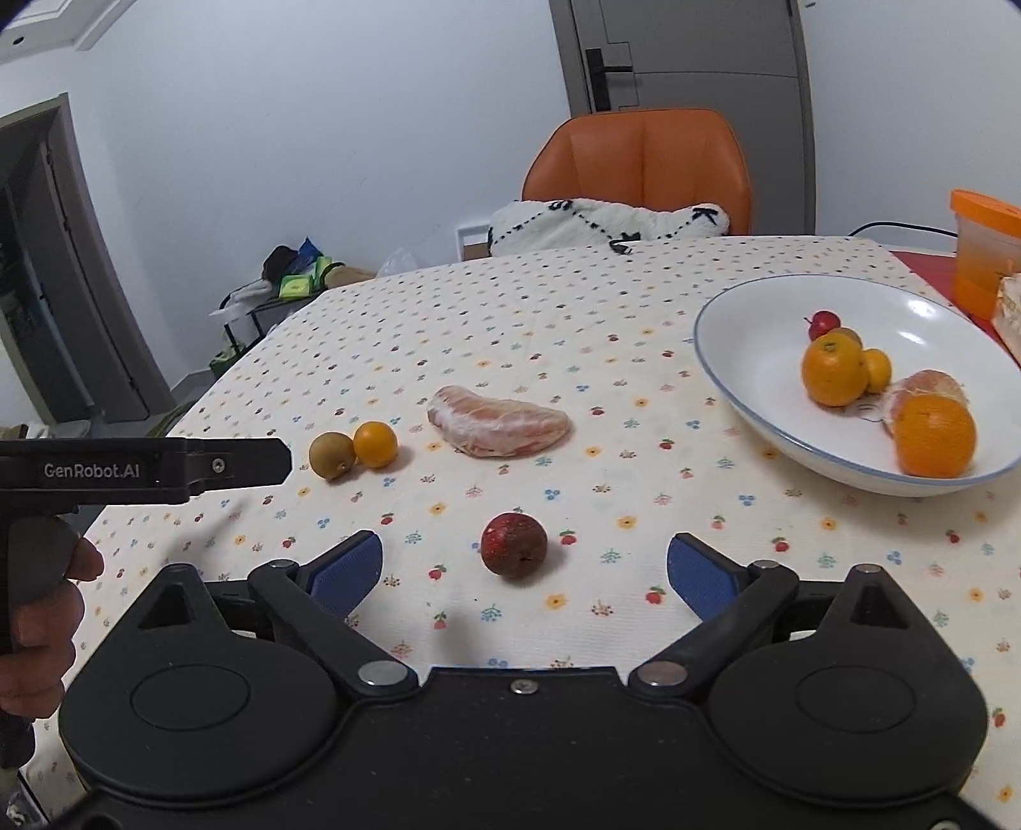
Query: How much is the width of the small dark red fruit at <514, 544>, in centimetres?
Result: ~2.6 centimetres.
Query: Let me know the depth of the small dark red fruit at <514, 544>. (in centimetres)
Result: ~17.3 centimetres.
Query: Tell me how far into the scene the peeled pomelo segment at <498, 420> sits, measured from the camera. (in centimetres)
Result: ~23.7 centimetres.
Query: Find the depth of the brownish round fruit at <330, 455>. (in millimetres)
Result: ~244 millimetres.
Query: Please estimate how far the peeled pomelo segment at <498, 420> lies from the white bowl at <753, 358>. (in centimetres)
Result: ~15.3 centimetres.
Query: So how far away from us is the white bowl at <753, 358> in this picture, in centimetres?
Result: ~25.6 centimetres.
